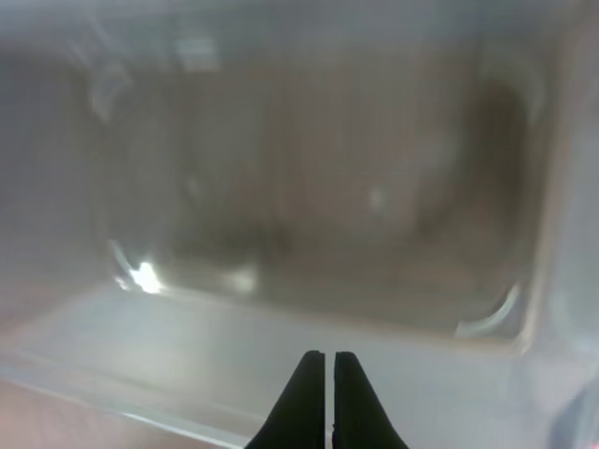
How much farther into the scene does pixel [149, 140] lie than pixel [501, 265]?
2.7 in
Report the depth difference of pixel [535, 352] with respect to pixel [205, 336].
-3.4 in
